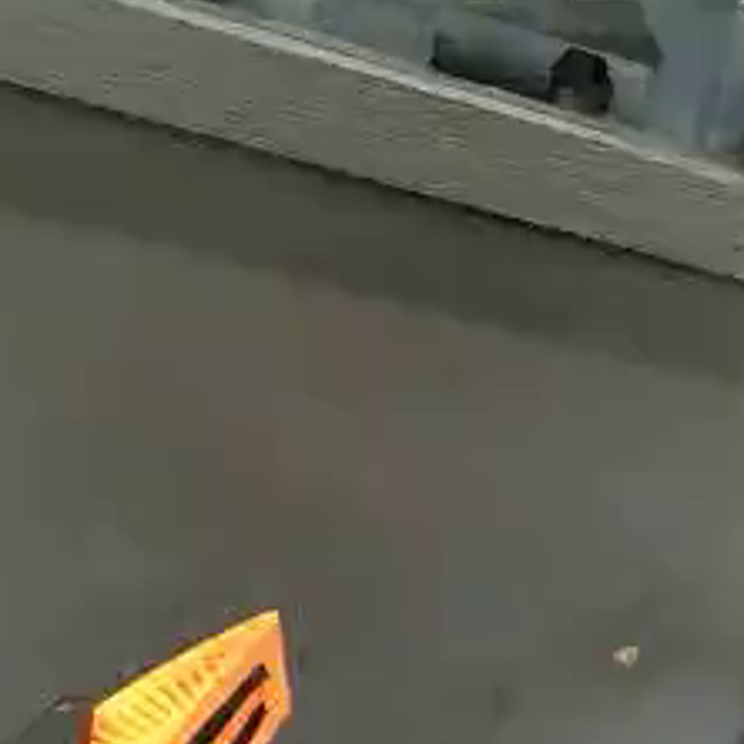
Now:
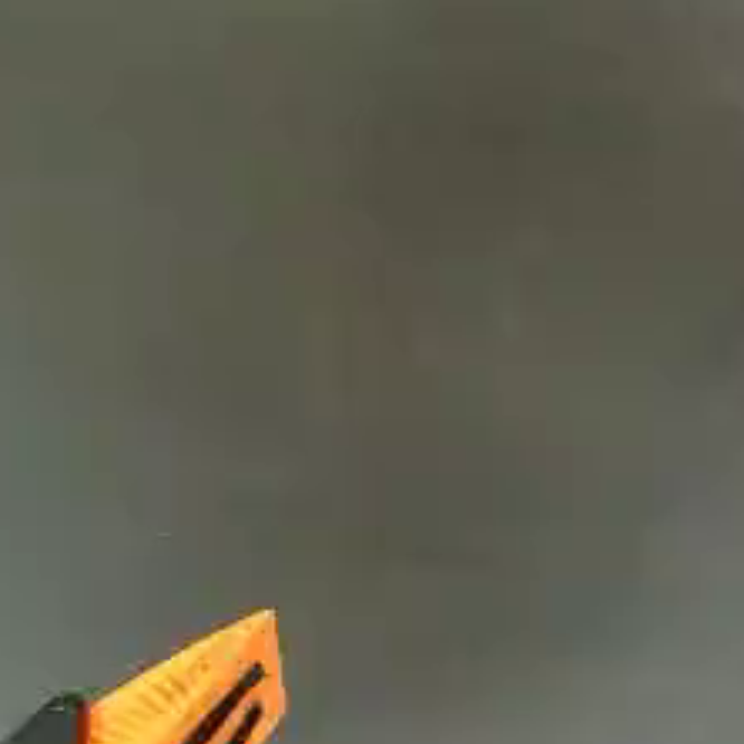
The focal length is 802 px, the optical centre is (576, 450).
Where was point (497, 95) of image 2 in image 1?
hidden
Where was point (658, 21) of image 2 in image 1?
[376, 583]
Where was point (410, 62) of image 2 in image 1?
[182, 602]
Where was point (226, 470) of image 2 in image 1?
out of view
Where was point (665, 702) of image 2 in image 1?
out of view
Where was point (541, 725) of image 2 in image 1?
out of view
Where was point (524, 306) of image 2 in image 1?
out of view
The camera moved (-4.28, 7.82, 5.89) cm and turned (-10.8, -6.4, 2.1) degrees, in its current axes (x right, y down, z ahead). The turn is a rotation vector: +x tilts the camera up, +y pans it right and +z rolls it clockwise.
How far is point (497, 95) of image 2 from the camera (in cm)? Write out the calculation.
Match in image 1: hidden, so can't triangulate
Estimated depth ≈ 16.1 cm
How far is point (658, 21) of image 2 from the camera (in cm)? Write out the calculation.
Match in image 1: (376, 583)
Lens distortion: small
With the camera's turn undone = (376, 583) rotated by (10.8, 6.4, -2.1) degrees = (473, 435)
Shift in y = 435 − 21 = 414 px
Pixels from centre = 435 − 450 = -15 px
Depth = (focal length × move down − pixels from centre × move ahead) ÷ shift = (802 × 7.82 − (-15) × 5.89) ÷ 414 = (6271.64 − (-88.35)) ÷ 414 = 6359.99 ÷ 414 = 15.4 cm
